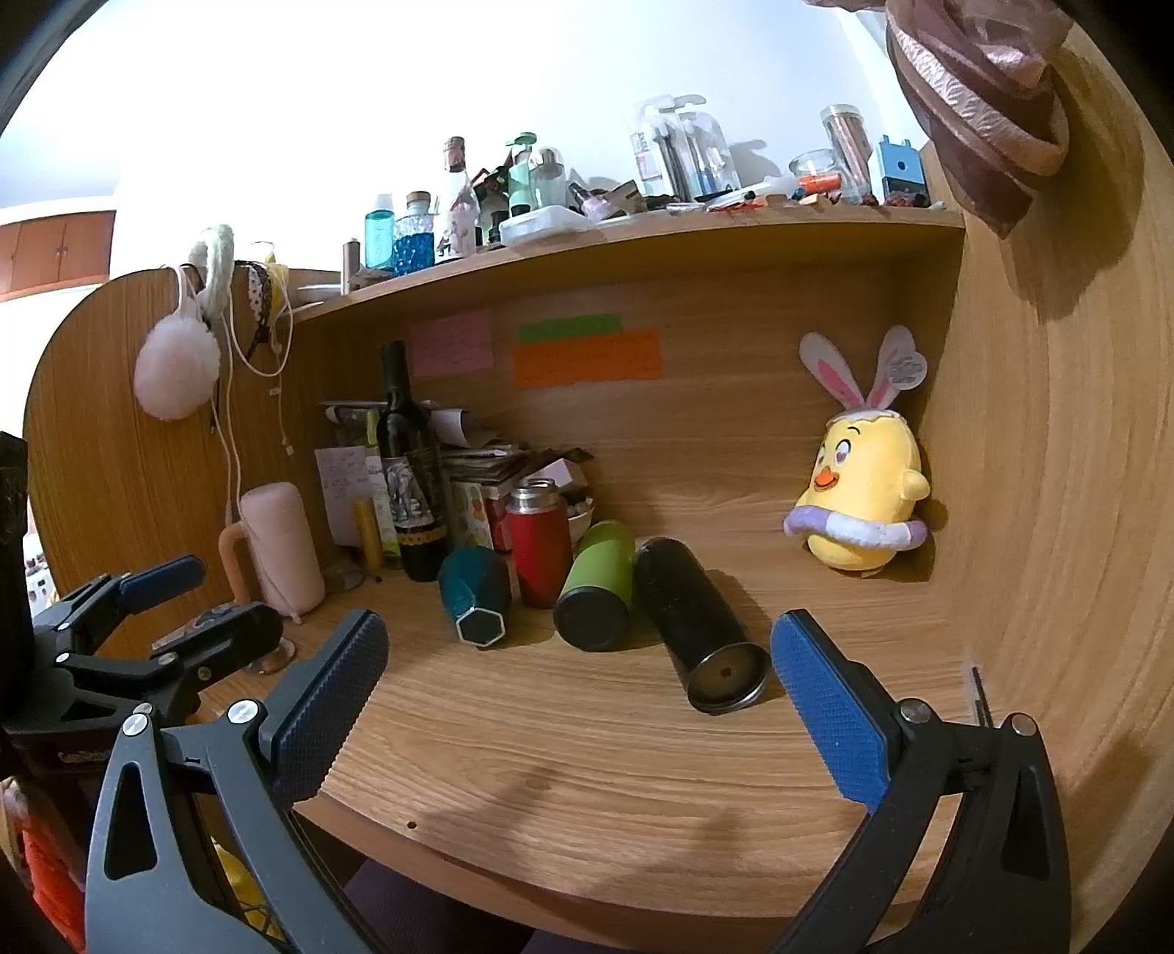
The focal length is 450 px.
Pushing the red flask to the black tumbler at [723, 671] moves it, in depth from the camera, closer
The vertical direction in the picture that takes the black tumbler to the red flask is up.
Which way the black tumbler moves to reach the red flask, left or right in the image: left.
